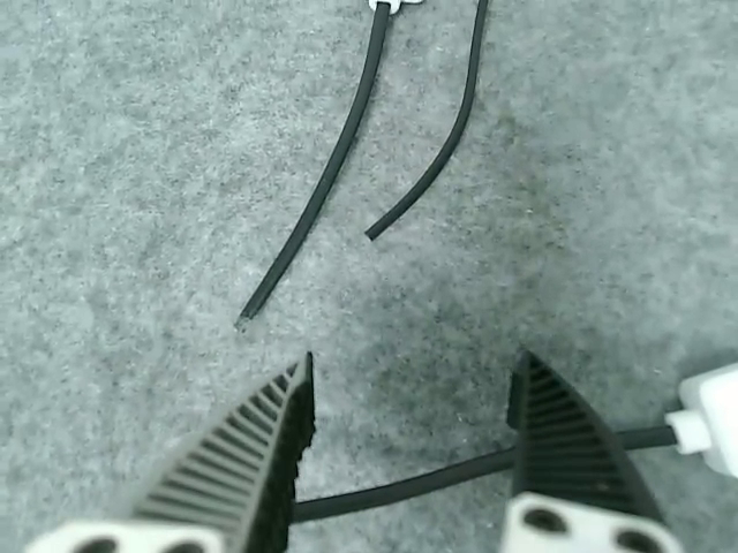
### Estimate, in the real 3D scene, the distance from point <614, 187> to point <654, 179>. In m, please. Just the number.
0.012

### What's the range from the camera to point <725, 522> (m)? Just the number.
0.147

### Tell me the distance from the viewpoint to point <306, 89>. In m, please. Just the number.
0.162

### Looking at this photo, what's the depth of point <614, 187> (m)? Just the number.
0.157

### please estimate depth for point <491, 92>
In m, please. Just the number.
0.156

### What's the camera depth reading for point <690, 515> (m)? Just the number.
0.147

